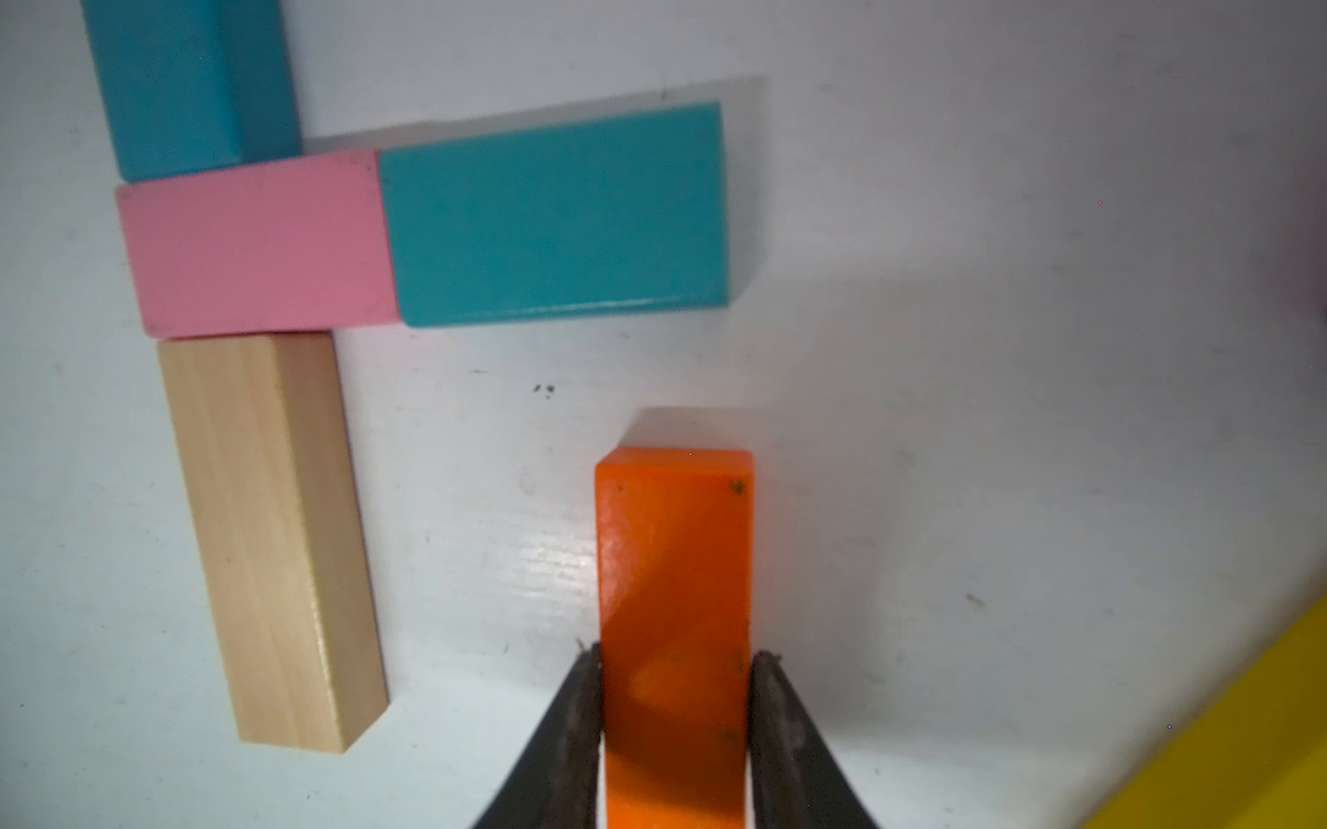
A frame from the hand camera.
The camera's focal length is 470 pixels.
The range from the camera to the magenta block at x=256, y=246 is 8.8cm.
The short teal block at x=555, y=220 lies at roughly 7.9cm from the camera.
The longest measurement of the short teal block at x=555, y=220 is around 6.0cm.
